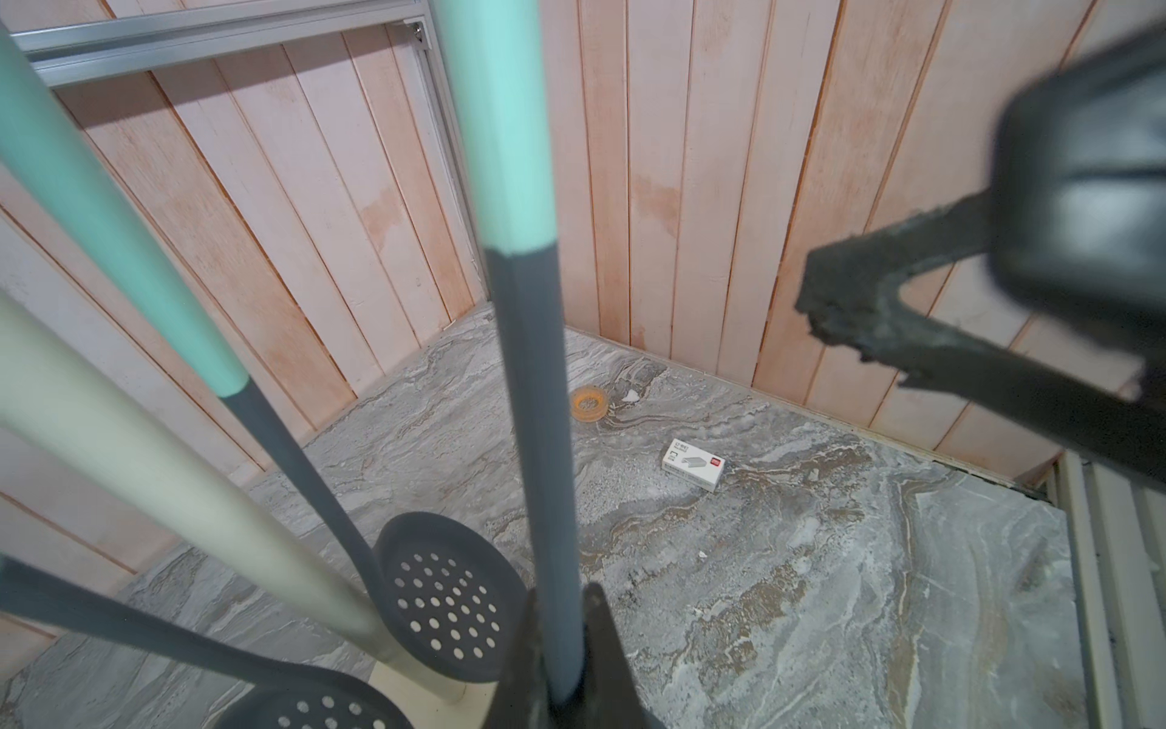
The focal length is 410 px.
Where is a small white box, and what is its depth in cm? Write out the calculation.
Position in the image: (690, 462)
Opposite edges: (665, 453), (719, 476)
Span in the image = sqrt((719 - 665)^2 + (476 - 453)^2) = 59 px
True span: about 5.5 cm
Distance from the camera = focal length * true span / span in the image = 410 * 5.5 / 59 = 38.2 cm
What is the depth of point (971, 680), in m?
0.282
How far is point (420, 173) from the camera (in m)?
0.562
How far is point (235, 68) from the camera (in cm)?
38.8
